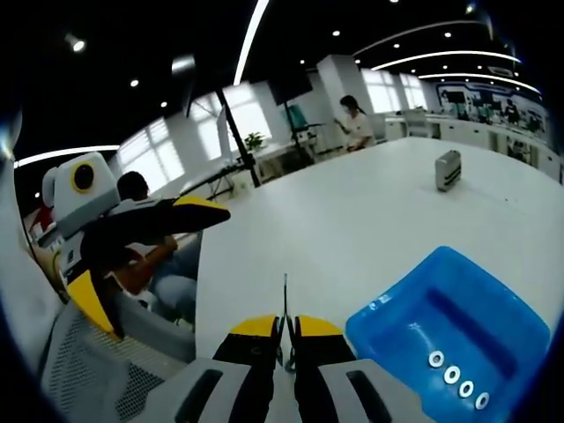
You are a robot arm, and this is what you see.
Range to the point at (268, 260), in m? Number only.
0.283

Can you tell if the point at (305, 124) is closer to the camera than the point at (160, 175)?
yes

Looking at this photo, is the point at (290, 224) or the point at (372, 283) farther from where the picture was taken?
point at (290, 224)

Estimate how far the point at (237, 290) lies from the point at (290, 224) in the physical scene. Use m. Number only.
0.167

